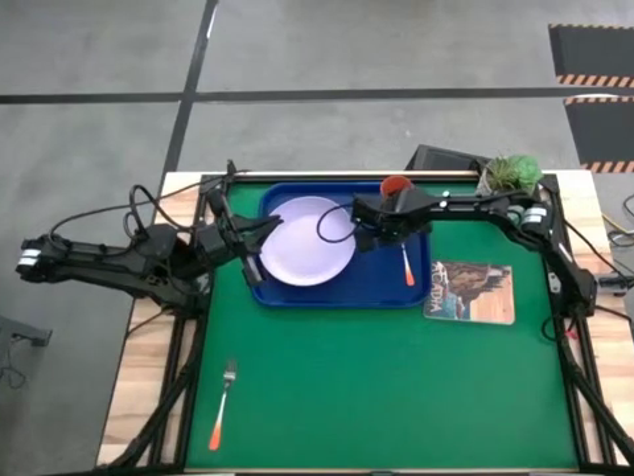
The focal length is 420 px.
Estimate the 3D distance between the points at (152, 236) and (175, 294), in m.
0.273
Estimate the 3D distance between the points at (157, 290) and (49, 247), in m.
0.215
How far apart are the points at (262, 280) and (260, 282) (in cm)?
1.0
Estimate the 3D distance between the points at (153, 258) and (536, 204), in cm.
66.6
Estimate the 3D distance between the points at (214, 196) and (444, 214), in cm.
41.7
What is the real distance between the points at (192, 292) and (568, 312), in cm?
84.7
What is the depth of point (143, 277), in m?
0.751
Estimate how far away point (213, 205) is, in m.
0.732
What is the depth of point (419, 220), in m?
0.815
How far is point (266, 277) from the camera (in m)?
0.765
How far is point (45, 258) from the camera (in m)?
0.737
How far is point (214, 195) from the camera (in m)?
0.734
